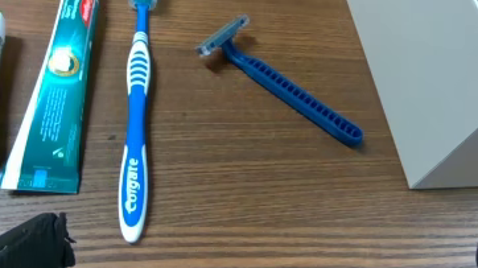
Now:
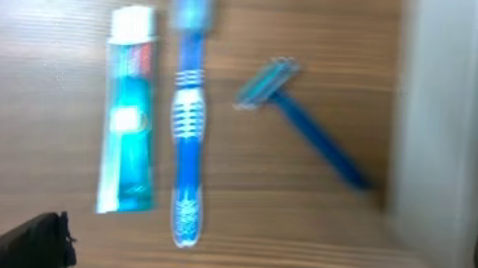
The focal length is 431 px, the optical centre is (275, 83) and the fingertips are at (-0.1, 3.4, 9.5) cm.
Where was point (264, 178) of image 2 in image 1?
[232, 146]
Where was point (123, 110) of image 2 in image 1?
[57, 50]
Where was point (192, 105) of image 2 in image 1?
[139, 53]
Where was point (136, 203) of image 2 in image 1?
[47, 180]
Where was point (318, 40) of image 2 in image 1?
[263, 21]
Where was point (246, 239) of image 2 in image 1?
[219, 230]
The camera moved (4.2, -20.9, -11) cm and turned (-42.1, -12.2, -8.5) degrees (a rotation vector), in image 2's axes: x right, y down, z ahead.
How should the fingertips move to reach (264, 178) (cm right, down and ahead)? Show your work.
In image 1: (232, 146)
Lens distortion: small
Without the rotation = (232, 146) rotated by (42.1, 12.2, 8.5) degrees = (347, -207)
Shift in y = -207 - 178 = -385 px
Pixels from centre = -207 - 83 = -290 px
Depth = (focal length * move down - pixels from centre * move ahead) / shift = (431 * (-20.9) - (-290) * (-11)) / (-385) = (-9007.9 - 3190) / (-385) = -12197.9 / (-385) = 31.7 cm
Right of the camera = (x - centre x) * depth / focal length = (264 - 275) * 31.7 / 431 = -0.8 cm
Down from the camera = (y - centre y) * depth / focal length = (178 - 83) * 31.7 / 431 = 7.0 cm
From the fingertips = (right, down, depth) - fingertips = (-0.8, 7.0, 31.7) - (-0.1, 3.4, 9.5) = (-0.7, 3.6, 22.2) cm
Between the fingers? no
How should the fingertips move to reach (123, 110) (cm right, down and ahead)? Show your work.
In image 1: (57, 50)
Lens distortion: small
Without the rotation = (57, 50) rotated by (42.1, 12.2, 8.5) degrees = (135, -388)
Shift in y = -388 - 110 = -498 px
Pixels from centre = -388 - 83 = -471 px
Depth = (focal length * move down - pixels from centre * move ahead) / shift = (431 * (-20.9) - (-471) * (-11)) / (-498) = (-9007.9 - 5181) / (-498) = -14188.9 / (-498) = 28.5 cm
Right of the camera = (x - centre x) * depth / focal length = (123 - 275) * 28.5 / 431 = -10.1 cm
Down from the camera = (y - centre y) * depth / focal length = (110 - 83) * 28.5 / 431 = 1.8 cm
From the fingertips = (right, down, depth) - fingertips = (-10.1, 1.8, 28.5) - (-0.1, 3.4, 9.5) = (-10.0, -1.6, 19.0) cm
Between the fingers? no
